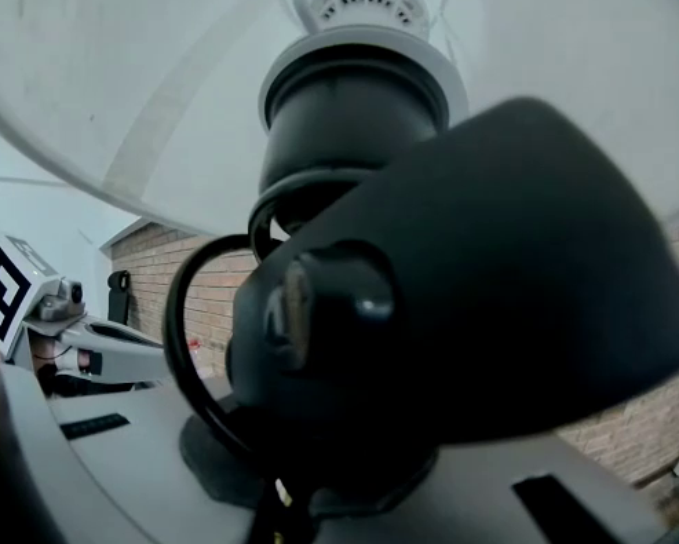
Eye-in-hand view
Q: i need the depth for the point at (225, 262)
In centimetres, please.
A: 75.1cm
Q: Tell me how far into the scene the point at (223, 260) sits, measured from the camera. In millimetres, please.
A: 754mm
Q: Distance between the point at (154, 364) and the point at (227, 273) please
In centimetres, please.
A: 68.1cm
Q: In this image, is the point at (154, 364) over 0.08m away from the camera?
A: yep
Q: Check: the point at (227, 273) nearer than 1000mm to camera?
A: yep
